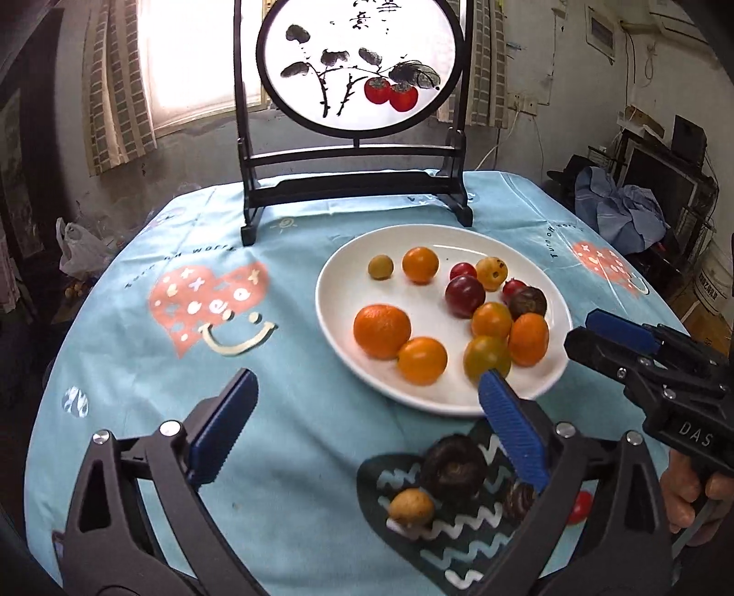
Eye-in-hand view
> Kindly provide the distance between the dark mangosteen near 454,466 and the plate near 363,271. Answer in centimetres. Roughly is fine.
22 cm
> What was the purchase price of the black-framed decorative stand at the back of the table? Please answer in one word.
Unknown
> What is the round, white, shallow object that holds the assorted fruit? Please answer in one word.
Plate
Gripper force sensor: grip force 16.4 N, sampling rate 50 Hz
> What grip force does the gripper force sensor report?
16.4 N
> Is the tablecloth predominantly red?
No, it is light blue.
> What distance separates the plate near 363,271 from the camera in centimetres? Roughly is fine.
31 cm
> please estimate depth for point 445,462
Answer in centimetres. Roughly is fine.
15 cm
